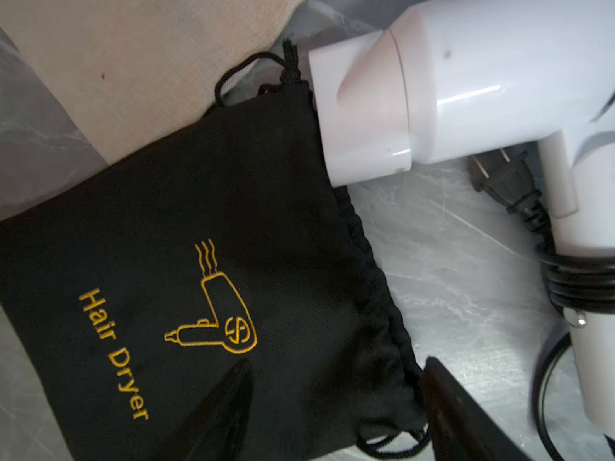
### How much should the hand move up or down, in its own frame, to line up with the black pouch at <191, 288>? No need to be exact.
22 millimetres down

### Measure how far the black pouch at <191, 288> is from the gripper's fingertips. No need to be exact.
121 millimetres

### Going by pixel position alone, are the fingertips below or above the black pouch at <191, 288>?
below

